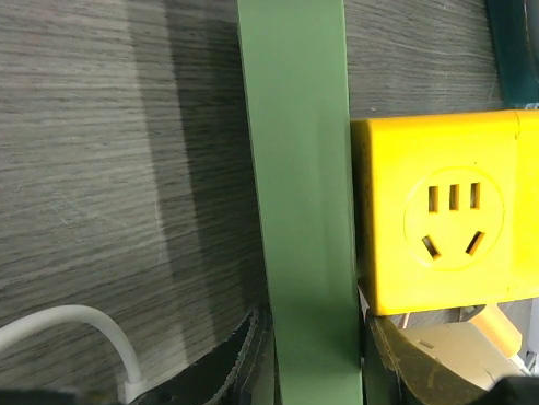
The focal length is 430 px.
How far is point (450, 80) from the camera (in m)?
0.283
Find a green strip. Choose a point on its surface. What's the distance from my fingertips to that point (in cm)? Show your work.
Where the fingertips would meet: at (320, 317), depth ≈ 14.9 cm
Green strip: at (293, 38), depth ≈ 11.1 cm
Forward = object depth - fingertip depth = 11.1 - 14.9 = -3.8 cm
Right of the fingertips ≈ -0.6 cm
Down from the fingertips ≈ -7.7 cm
Total distance = √(forward² + right² + down²) = √((-3.8)² + (-0.6)² + (-7.7)²) = 8.6 cm
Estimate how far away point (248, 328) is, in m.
0.119
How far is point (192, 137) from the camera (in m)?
0.140
